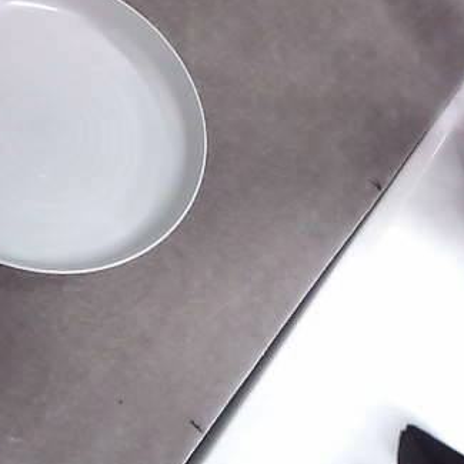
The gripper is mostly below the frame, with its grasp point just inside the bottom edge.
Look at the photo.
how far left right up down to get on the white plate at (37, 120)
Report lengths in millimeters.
91 millimeters left and 32 millimeters up, then it's aligned.
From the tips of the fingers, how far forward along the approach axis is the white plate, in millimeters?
Around 283 millimeters to go.
